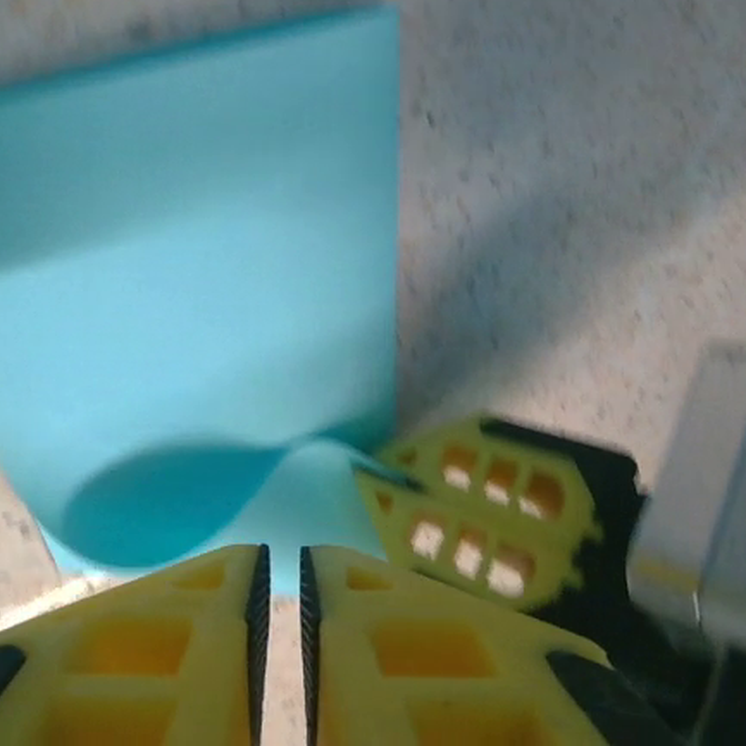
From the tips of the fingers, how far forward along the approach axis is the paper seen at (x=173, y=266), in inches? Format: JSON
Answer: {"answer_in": 2.3}
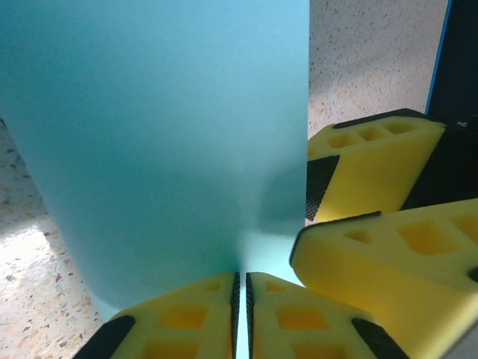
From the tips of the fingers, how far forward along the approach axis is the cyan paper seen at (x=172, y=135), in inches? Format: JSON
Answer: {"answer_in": 0.4}
